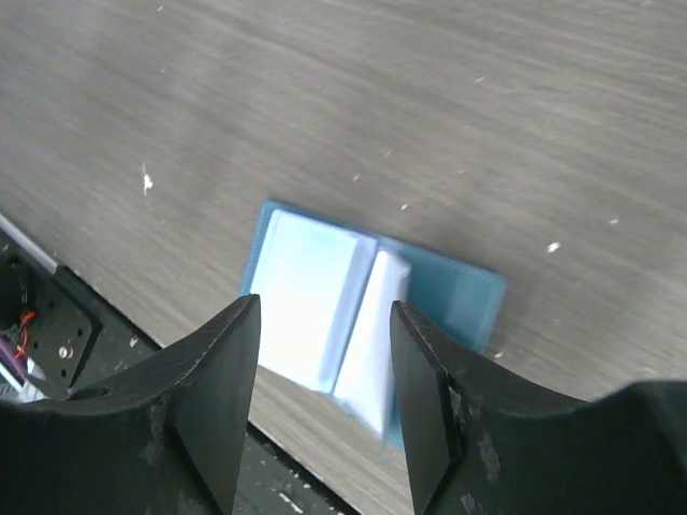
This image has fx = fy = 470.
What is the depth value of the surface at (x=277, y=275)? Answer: approximately 28.4 centimeters
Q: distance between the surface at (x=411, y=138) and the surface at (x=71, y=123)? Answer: approximately 28.7 centimeters
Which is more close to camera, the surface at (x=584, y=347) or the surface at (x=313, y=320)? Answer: the surface at (x=584, y=347)
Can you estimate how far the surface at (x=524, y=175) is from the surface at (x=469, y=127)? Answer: approximately 3.9 centimeters
